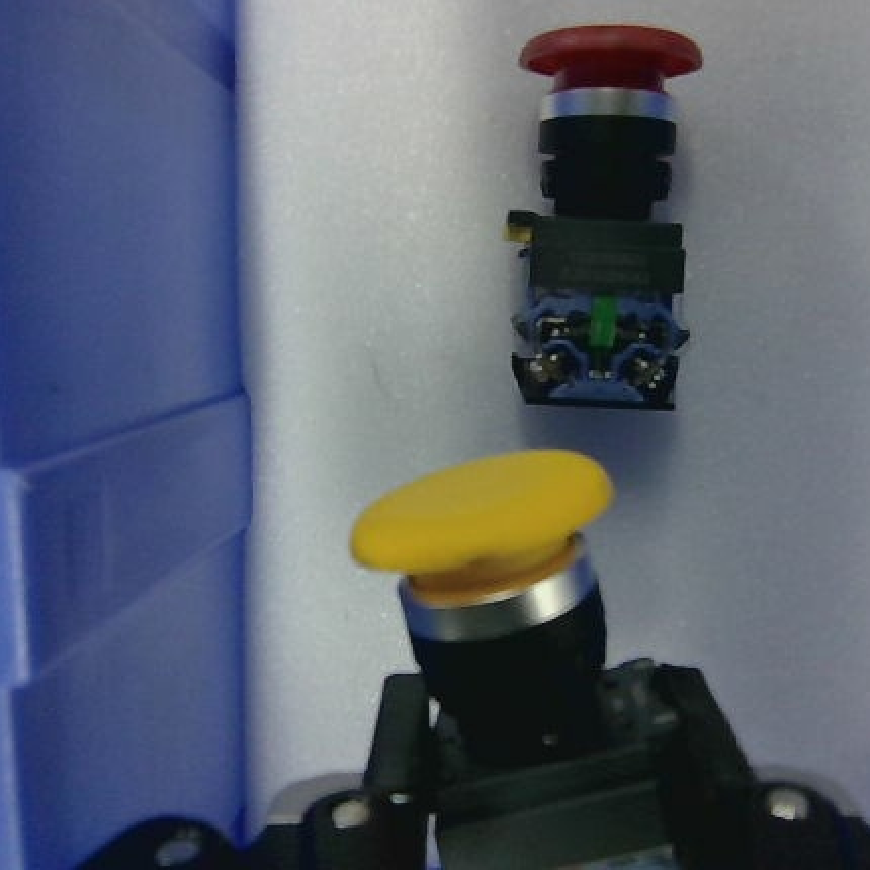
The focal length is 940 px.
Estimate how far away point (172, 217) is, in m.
0.19
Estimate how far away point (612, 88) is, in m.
0.19
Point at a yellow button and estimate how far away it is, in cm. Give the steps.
Pixel: (484, 520)
Opposite edges: (352, 552), (613, 492)
Span in pixels = √((613 - 352)² + (552 - 492)²) = 268 px
Actual span ≈ 4.2 cm
Distance = focal length × actual span / span in pixels = 940 × 4.2 / 268 = 14.7 cm
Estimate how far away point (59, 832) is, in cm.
14.2
